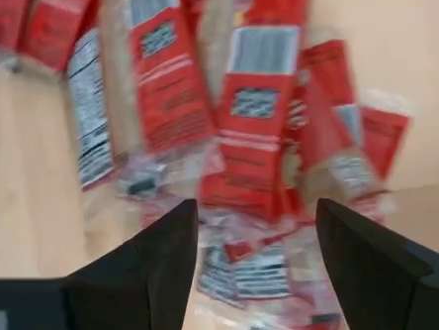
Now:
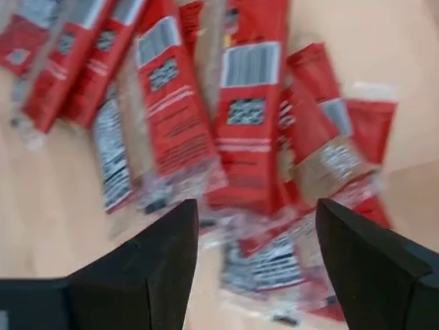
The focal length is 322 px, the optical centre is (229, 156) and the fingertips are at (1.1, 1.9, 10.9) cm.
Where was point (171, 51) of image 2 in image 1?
[168, 13]
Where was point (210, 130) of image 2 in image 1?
[210, 112]
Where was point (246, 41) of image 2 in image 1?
[261, 21]
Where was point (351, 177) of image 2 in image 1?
[359, 194]
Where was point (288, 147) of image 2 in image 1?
[295, 150]
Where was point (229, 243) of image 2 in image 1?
[215, 245]
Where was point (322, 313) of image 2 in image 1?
out of view
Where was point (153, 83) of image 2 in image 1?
[145, 49]
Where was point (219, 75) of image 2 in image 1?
[226, 56]
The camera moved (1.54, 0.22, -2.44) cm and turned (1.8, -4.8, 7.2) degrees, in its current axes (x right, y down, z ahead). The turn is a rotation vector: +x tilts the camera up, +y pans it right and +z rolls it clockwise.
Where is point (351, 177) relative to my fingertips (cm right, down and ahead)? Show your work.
Match in image 1: (359, 194)
Lens distortion: small
With the camera's turn undone = (359, 194) rotated by (-1.8, 4.8, -7.2) degrees = (397, 187)
Parallax in x = 397 - 351 = 46 px
Pixels from centre = 397 - 229 = 168 px
Depth = (focal length * move right - pixels from centre * move ahead) / parallax = (322 * 1.54 - 168 * (-2.44)) / 46 = (495.88 - (-409.92)) / 46 = 905.8 / 46 = 19.7 cm
Right of the camera = (x - centre x) * depth / focal length = (351 - 229) * 19.7 / 322 = 7.5 cm
Down from the camera = (y - centre y) * depth / focal length = (177 - 156) * 19.7 / 322 = 1.3 cm
Offset = (right, down, depth) - fingertips = (7.5, 1.3, 19.7) - (1.1, 1.9, 10.9) = (6.4, -0.6, 8.8) cm
Is that point where the fingertips would close? no
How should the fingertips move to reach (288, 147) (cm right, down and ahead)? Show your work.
Match in image 1: (295, 150)
Lens distortion: small
With the camera's turn undone = (295, 150) rotated by (-1.8, 4.8, -7.2) degrees = (323, 150)
Parallax in x = 323 - 288 = 35 px
Pixels from centre = 323 - 229 = 94 px
Depth = (focal length * move right - pixels from centre * move ahead) / parallax = (322 * 1.54 - 94 * (-2.44)) / 35 = (495.88 - (-229.36)) / 35 = 725.24 / 35 = 20.7 cm
Right of the camera = (x - centre x) * depth / focal length = (288 - 229) * 20.7 / 322 = 3.8 cm
Down from the camera = (y - centre y) * depth / focal length = (147 - 156) * 20.7 / 322 = -0.6 cm
Offset = (right, down, depth) - fingertips = (3.8, -0.6, 20.7) - (1.1, 1.9, 10.9) = (2.7, -2.5, 9.8) cm
Is that point where the fingertips would close? no
